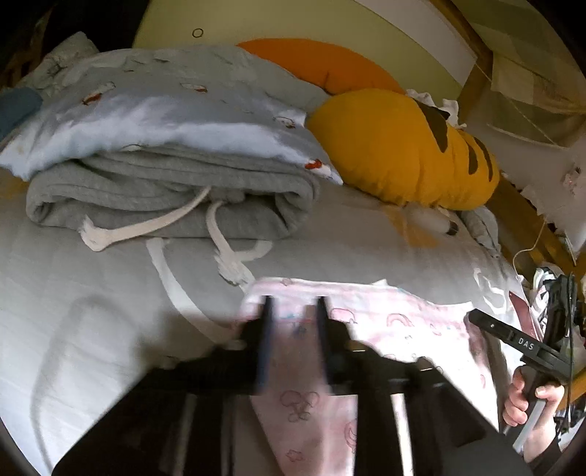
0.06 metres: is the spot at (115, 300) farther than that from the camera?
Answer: Yep
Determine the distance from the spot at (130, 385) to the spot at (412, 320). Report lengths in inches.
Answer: 8.0 inches
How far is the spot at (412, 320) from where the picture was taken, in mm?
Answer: 155 millimetres
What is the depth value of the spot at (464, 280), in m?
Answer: 0.301 metres
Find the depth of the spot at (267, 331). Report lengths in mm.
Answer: 95 millimetres
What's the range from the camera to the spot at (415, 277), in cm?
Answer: 25.2 centimetres
